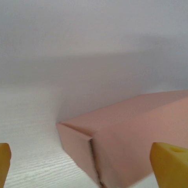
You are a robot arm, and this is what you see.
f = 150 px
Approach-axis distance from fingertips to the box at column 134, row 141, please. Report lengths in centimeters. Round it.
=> Approximately 2 cm.
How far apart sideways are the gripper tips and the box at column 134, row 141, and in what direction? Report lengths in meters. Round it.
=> Estimate: 0.04 m to the right.
